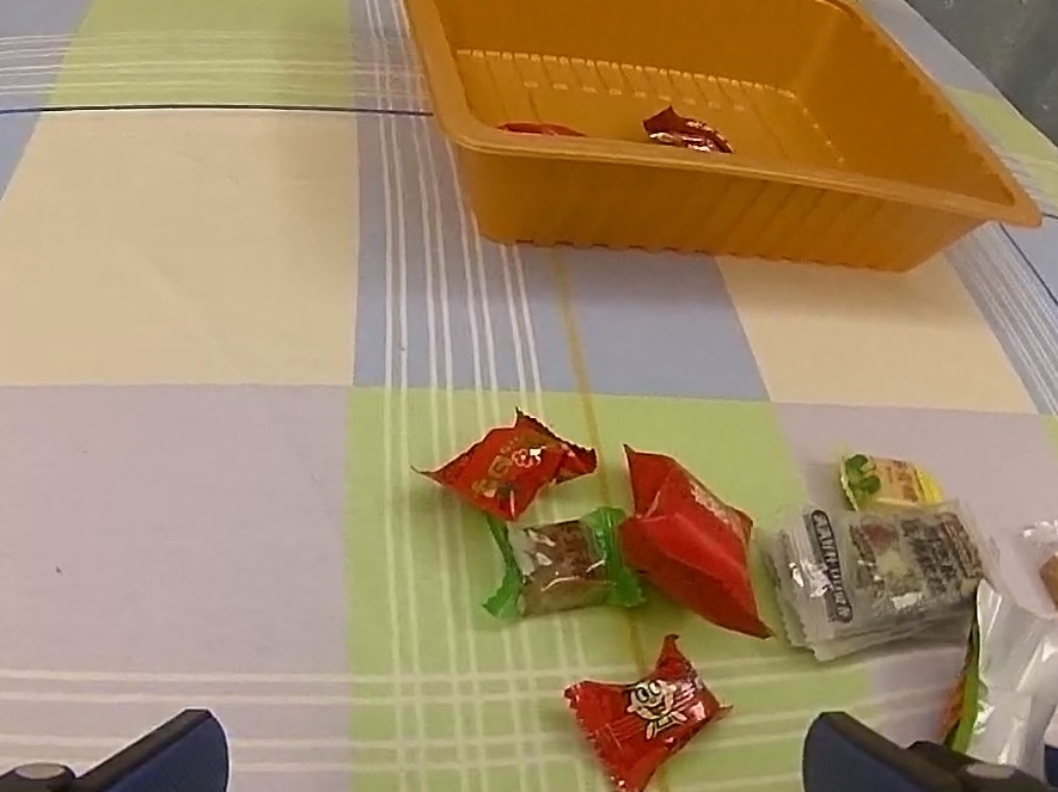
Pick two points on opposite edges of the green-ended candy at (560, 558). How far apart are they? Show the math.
Actual size ≈ 2.4 cm
Edges: (557, 522), (566, 612)
Size in the image = sqrt((566 - 557)^2 + (612 - 522)^2) = 90 px
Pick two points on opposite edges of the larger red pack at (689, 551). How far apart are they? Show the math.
Actual size ≈ 3.0 cm
Edges: (660, 590), (726, 504)
Size in the image = sqrt((726 - 660)^2 + (590 - 504)^2) = 108 px
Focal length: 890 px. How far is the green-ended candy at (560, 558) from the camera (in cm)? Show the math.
Depth = focal length * actual size / size in the image = 890 * 2.4 / 90 = 23.7 cm
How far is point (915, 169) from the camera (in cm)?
39.6
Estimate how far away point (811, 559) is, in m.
0.247
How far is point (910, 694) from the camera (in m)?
0.249
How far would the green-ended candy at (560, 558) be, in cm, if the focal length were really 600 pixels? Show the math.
Depth = focal length * actual size / size in the image = 600 * 2.4 / 90 = 16.0 cm
